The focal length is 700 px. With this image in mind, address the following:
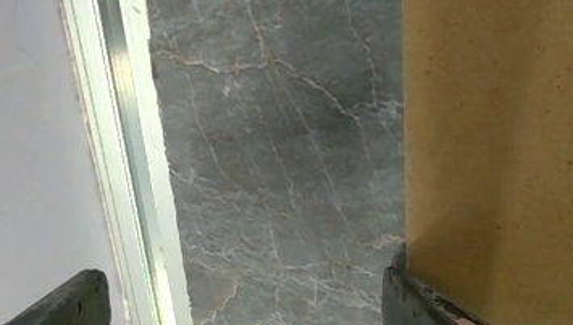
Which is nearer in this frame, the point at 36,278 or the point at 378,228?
the point at 378,228

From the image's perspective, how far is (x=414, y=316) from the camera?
125 mm

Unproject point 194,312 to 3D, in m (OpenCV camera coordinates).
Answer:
(-0.026, 0.043, 0.196)

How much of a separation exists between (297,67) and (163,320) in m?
0.159

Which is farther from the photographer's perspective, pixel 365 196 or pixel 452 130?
pixel 365 196

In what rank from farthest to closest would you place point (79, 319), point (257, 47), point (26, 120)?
point (26, 120)
point (257, 47)
point (79, 319)

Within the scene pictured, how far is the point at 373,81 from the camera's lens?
13.1 cm

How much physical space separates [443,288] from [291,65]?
0.054m

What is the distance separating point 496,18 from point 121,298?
231 millimetres

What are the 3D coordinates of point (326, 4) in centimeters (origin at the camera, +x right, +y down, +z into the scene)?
(0.7, -2.9, 12.9)

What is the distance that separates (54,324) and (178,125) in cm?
6.9

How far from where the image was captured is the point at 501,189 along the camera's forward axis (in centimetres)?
12.3

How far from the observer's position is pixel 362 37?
5.04 inches

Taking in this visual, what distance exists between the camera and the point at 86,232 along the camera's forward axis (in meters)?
0.277

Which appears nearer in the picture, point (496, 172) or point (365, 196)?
point (496, 172)

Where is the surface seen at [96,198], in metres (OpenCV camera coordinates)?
(-0.076, 0.014, 0.276)

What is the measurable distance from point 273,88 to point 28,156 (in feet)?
0.437

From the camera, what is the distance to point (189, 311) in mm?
199

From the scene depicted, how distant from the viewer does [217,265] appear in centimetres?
18.1

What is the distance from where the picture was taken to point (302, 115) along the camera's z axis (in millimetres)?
143

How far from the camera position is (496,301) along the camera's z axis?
133mm

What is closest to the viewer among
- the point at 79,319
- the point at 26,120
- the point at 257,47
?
the point at 79,319

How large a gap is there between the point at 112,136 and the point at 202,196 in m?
0.086
